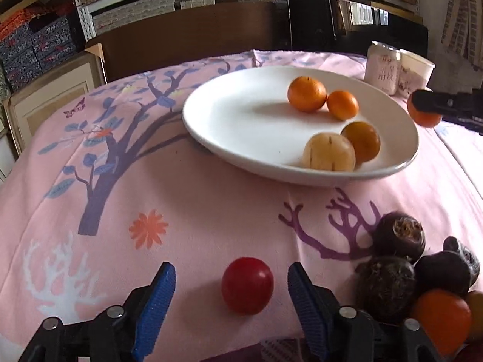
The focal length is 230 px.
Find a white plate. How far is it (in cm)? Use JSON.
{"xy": [241, 115], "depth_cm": 25.3}
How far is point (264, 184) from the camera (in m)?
0.184
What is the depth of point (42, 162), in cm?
24.9
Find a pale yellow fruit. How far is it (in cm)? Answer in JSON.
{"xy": [327, 151], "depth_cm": 14.7}
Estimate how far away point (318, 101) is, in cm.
22.5
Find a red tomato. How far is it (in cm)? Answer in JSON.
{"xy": [247, 282], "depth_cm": 11.4}
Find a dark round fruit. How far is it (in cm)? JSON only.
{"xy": [385, 288], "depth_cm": 10.1}
